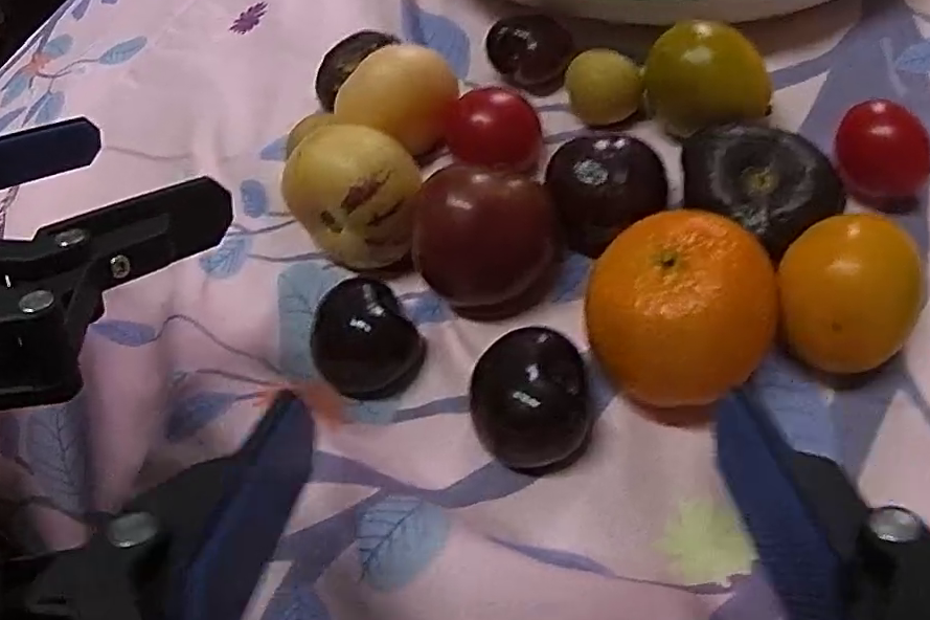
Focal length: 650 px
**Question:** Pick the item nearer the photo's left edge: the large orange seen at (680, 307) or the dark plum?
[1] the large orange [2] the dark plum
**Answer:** [2]

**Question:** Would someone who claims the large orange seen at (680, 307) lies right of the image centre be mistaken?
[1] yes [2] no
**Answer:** [2]

